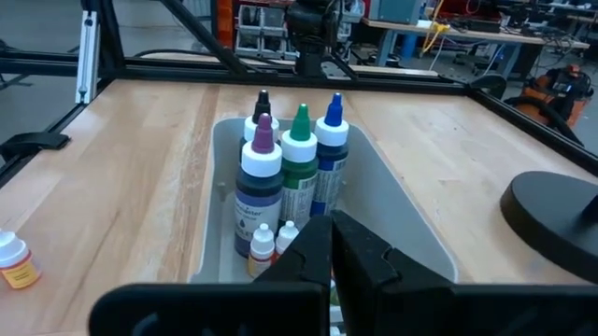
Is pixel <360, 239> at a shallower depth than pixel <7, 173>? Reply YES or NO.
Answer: YES
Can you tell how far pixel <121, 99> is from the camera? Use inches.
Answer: 18.4 in
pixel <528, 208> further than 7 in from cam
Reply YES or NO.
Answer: YES
